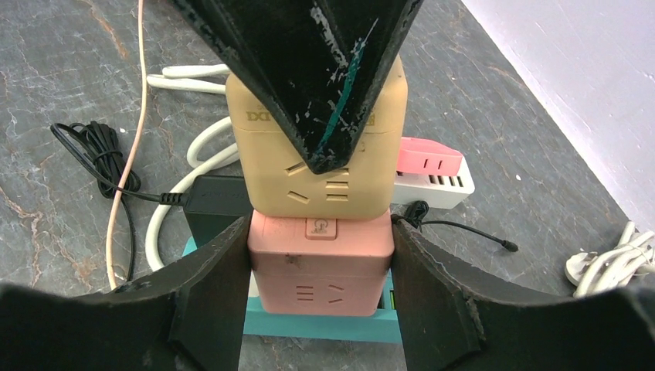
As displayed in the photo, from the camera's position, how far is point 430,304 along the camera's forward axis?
0.093 meters

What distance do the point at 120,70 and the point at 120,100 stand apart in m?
0.033

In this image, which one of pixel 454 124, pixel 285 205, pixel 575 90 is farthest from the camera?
pixel 575 90

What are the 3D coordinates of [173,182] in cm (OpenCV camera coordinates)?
(-11.1, -0.3, 24.3)

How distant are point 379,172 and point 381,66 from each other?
4.0 cm

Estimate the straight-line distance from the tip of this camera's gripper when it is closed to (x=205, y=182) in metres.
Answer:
0.063

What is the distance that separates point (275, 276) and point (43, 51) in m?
0.280

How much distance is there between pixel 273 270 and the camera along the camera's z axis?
133 mm

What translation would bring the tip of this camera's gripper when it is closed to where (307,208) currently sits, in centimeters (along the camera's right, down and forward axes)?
(-0.5, -0.9, -2.5)

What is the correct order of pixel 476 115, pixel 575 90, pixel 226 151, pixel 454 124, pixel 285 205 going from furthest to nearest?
pixel 575 90 → pixel 476 115 → pixel 454 124 → pixel 226 151 → pixel 285 205

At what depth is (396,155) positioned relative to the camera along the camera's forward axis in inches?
4.41

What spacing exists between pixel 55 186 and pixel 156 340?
212 millimetres

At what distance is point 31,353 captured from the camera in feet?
0.131

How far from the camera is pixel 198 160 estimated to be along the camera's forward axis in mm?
259

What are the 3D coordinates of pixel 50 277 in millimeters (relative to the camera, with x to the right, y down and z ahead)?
(-158, 52, 189)

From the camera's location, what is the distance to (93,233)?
0.208 metres

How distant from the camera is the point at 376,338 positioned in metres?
0.179

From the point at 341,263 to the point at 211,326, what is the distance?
0.055 m

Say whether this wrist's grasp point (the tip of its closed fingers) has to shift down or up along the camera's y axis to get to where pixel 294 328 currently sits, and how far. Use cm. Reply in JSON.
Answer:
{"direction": "down", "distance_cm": 5.9}

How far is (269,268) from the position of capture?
0.133m

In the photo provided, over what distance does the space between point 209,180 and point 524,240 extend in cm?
31.0

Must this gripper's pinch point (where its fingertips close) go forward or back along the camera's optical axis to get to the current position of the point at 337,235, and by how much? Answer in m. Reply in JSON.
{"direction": "back", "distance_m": 0.019}

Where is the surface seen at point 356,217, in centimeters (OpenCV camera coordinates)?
(1.2, 1.2, 12.8)

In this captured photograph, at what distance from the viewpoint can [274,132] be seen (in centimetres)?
10.3

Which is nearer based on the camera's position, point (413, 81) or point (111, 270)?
point (111, 270)

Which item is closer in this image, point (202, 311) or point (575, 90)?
point (202, 311)
